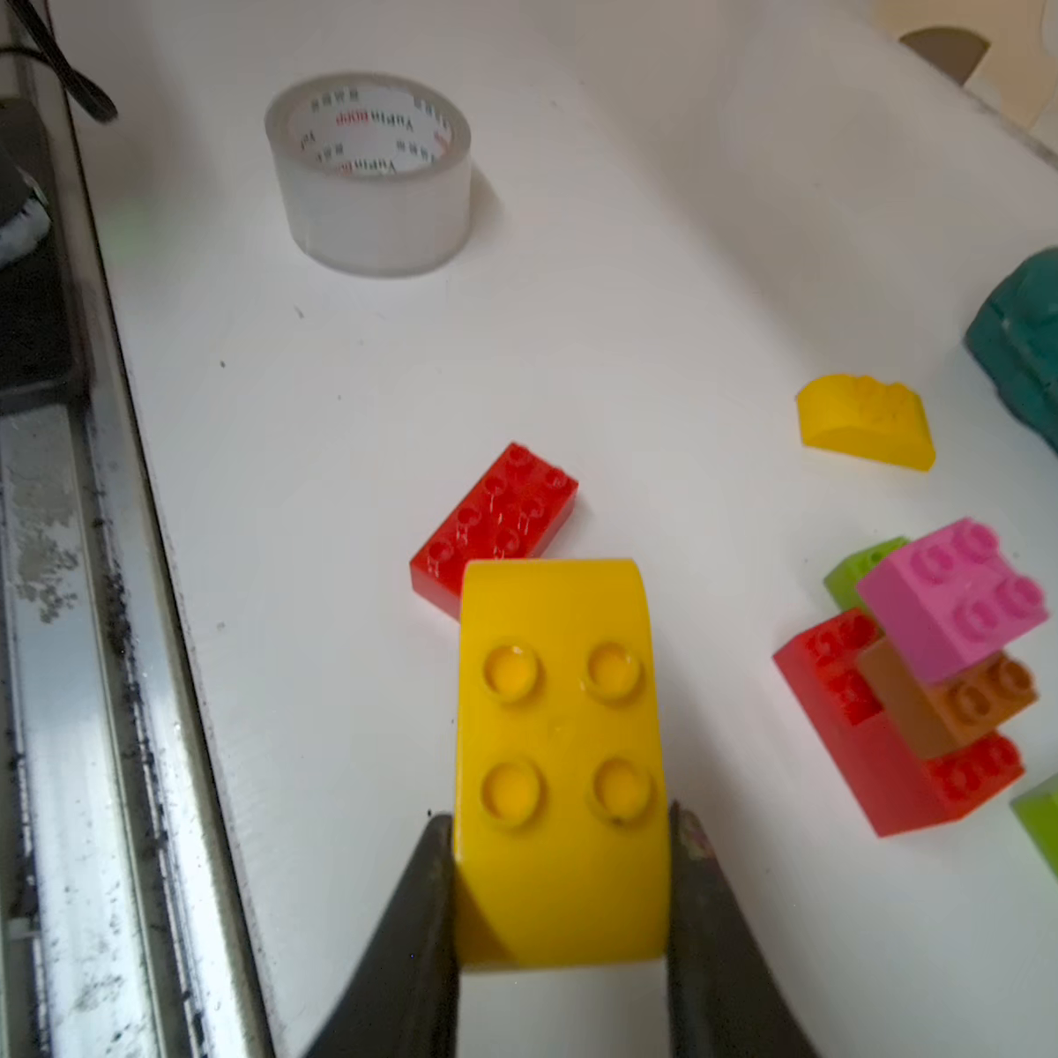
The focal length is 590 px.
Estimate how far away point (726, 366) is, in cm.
30.4
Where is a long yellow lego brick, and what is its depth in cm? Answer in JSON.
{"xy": [561, 733], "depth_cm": 9.0}
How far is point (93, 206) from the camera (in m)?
0.29
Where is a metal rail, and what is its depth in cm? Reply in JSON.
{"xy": [66, 642], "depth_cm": 18.6}
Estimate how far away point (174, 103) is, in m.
0.34
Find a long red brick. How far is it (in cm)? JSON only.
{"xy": [495, 526], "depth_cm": 21.1}
